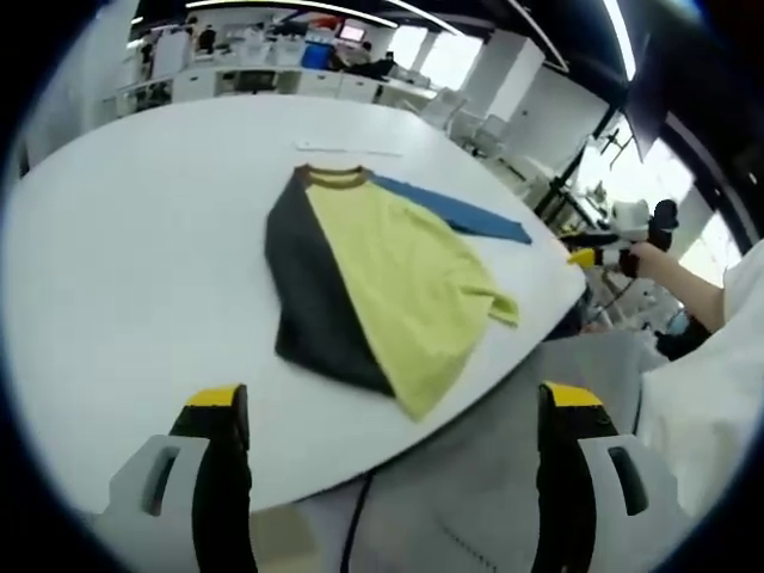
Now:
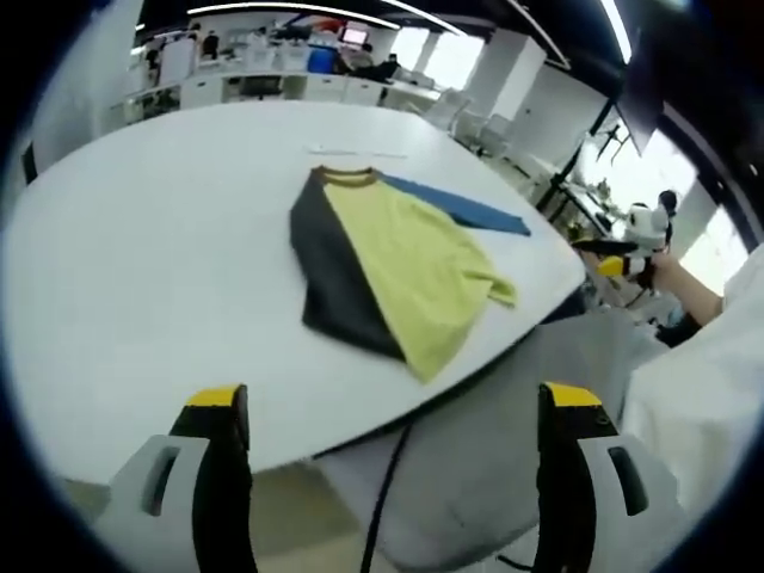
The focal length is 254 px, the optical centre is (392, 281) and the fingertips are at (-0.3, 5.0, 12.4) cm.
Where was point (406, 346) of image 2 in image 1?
[395, 378]
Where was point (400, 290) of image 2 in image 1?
[389, 311]
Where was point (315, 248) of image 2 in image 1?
[292, 263]
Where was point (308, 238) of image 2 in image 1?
[285, 250]
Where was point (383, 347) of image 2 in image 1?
[368, 381]
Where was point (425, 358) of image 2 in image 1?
[417, 392]
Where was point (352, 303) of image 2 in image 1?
[333, 329]
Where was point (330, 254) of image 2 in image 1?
[309, 269]
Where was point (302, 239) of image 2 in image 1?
[278, 251]
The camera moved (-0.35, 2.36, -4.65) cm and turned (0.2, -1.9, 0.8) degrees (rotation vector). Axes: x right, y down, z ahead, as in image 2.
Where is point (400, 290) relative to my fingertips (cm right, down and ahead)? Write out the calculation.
In image 1: (389, 311)
Lens distortion: small
Without the rotation = (389, 311) rotated by (-0.2, 1.9, -0.8) degrees = (398, 312)
Shift in y = 312 - 290 = 22 px
Pixels from centre = 312 - 281 = 31 px
Depth = (focal length · move down - pixels from centre · move ahead) / shift = (254 · 2.36 - 31 · (-4.65)) / 22 = (599.44 - (-144.15)) / 22 = 743.59 / 22 = 33.8 cm
Right of the camera = (x - centre x) · depth / focal length = (400 - 392) · 33.8 / 254 = 1.1 cm
Down from the camera = (y - centre y) · depth / focal length = (290 - 281) · 33.8 / 254 = 1.2 cm
From the fingertips = (right, down, depth) - fingertips = (1.1, 1.2, 33.8) - (-0.3, 5.0, 12.4) = (1.4, -3.8, 21.4) cm
Between the fingers? no
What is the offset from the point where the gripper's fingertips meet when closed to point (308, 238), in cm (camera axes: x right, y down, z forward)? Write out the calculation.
In image 1: (285, 250)
Lens distortion: too large to triangulate
Depth by eye ≈ 33.1 cm
Right of the camera ≈ -11.5 cm
Down from the camera ≈ -5.9 cm
From the fingertips = (right, down, depth) - fingertips = (-11.5, -5.9, 33.1) - (-0.3, 5.0, 12.4) = (-11.2, -10.9, 20.7) cm
Between the fingers? no
